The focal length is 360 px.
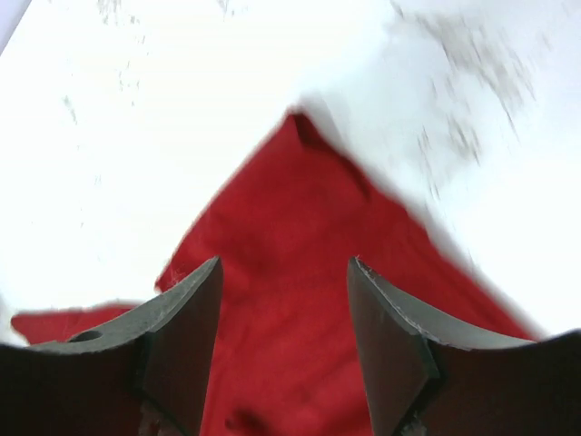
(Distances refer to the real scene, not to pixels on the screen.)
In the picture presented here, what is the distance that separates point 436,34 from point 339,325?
17.2cm

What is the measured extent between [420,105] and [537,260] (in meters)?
0.093

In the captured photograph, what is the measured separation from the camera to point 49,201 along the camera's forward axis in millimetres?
367

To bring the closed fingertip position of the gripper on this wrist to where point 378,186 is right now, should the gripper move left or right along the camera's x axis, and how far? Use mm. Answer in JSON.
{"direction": "right", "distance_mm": 51}

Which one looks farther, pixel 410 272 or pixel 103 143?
pixel 103 143

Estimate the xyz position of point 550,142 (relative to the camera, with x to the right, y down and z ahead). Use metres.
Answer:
(0.114, -0.033, 0.152)

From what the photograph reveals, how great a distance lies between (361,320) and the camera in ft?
0.403

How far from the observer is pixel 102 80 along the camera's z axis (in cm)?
27.5

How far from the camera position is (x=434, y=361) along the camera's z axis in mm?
62

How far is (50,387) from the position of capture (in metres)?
0.048

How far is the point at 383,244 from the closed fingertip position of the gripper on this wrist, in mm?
76

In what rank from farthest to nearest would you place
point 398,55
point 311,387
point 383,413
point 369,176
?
point 311,387, point 369,176, point 398,55, point 383,413

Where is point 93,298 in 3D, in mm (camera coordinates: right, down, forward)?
(-211, 86, 381)

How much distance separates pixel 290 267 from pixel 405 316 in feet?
0.490

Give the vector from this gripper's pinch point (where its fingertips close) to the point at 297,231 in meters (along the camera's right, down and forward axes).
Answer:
(0.007, -0.013, 0.073)

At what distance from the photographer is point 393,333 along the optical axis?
3.40 inches

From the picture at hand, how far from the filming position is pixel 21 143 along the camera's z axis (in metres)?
0.360

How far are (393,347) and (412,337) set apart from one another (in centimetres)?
1.5

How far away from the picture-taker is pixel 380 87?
7.06 inches

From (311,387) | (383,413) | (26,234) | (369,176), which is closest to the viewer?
(383,413)

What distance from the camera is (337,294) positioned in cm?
22.4

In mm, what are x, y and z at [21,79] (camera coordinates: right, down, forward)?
(-249, -130, 327)

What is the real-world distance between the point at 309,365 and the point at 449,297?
4.45 inches

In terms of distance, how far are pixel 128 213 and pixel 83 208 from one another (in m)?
0.067

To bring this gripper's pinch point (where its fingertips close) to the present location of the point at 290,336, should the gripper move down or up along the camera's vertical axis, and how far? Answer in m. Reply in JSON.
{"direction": "down", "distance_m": 0.062}

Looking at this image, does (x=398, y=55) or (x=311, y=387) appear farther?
(x=311, y=387)

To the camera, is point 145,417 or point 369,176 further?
point 369,176
